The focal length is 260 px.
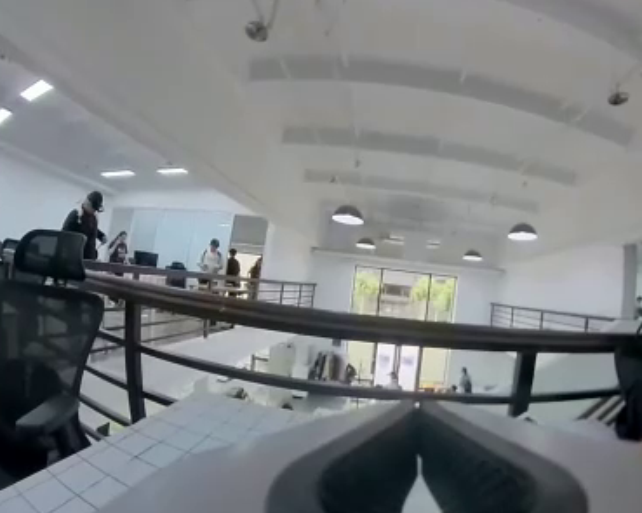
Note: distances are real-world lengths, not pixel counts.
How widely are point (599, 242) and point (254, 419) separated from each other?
16.241ft

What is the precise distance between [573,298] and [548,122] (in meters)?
3.086

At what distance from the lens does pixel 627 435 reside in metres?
0.260

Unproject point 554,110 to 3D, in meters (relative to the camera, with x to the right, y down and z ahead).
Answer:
(2.769, -1.994, 2.226)

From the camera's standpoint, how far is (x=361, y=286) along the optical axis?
6.613 meters

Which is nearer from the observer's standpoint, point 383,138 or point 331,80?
point 331,80

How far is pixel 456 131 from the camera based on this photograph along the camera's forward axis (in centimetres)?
350.5

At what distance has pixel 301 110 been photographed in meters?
3.967

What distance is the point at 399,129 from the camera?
3925mm

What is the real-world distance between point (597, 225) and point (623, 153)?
128.7 cm

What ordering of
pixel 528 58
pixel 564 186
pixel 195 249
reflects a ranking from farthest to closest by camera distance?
pixel 195 249 > pixel 564 186 > pixel 528 58

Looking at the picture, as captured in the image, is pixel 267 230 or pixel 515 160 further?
pixel 267 230

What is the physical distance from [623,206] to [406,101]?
3683 mm

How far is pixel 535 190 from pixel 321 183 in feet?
14.961

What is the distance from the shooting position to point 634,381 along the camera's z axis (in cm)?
33.6

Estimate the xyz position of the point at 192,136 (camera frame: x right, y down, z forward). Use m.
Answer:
(-1.520, -1.340, 2.953)

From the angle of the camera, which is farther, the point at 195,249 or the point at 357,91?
the point at 195,249

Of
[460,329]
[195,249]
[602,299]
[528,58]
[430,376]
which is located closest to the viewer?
[460,329]

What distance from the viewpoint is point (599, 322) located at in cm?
246.1

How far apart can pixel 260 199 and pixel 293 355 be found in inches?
194.47

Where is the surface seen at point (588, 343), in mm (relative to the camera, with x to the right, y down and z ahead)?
(812, 277, 509)

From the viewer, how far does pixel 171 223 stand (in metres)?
5.929

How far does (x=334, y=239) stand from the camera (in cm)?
699.2
